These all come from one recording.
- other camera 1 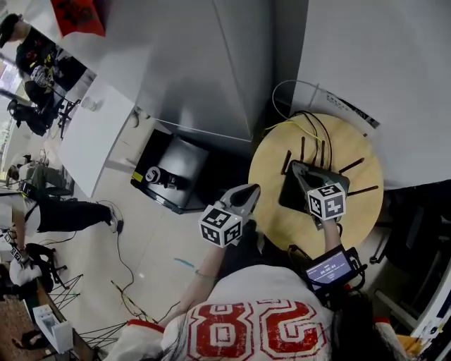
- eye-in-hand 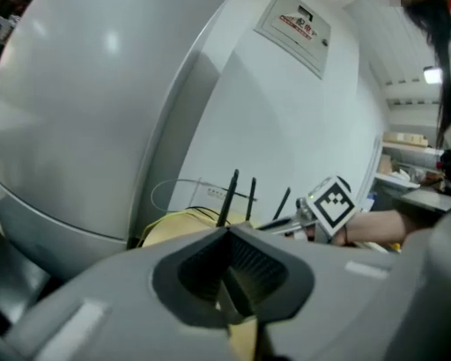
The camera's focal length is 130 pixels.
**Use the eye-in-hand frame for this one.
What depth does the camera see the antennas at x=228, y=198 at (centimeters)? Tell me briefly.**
Around 22.6 cm.

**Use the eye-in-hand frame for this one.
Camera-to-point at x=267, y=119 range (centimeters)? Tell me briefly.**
Approximately 54.6 cm.

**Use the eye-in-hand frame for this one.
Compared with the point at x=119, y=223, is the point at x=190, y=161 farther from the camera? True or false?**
True.

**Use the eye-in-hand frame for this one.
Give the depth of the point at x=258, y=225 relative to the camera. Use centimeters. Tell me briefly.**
Depth: 59.4 cm.

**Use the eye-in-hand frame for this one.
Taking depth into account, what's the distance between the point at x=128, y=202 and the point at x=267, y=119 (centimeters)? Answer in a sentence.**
I get 59.0 cm.

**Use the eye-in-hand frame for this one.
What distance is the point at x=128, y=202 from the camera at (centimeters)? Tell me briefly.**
Roughly 23.8 cm.

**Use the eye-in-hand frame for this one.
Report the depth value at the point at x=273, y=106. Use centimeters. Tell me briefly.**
Around 53.0 cm.

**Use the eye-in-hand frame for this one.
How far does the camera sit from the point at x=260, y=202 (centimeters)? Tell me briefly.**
Looks like 67.3 cm.

